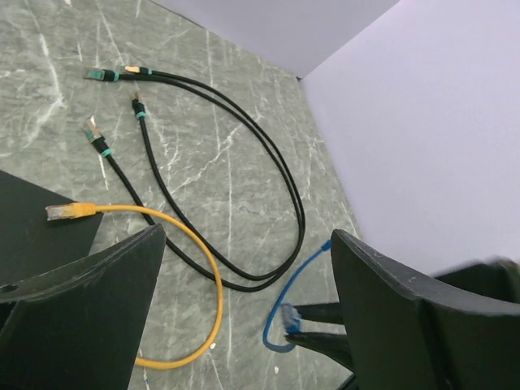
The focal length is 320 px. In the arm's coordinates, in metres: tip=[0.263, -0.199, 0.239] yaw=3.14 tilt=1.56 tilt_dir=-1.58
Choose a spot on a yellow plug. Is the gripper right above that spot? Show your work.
Yellow plug: at (73, 210)
Where the gripper would land: (73, 330)
Gap right in the image ≈ -0.046 m
Gap up in the image ≈ 0.083 m
Image right, in the arm's axes = (cos(yaw), sin(yaw)) = (cos(3.14), sin(3.14)) = (-1.000, 0.002)
Image up, in the arm's axes = (-sin(yaw), cos(yaw)) = (-0.002, -1.000)
Move = gap right × image right + gap up × image up = -0.046 × (-1.000, 0.002) + 0.083 × (-0.002, -1.000) = (0.046, -0.083) m
New position = tip + move = (0.263, -0.199) + (0.046, -0.083) = (0.309, -0.282) m
Distance to move = √(0.046² + (-0.083)²) = 0.095 m
Lined up (within 0.02 m)? 0.095 ≥ 0.02, so no
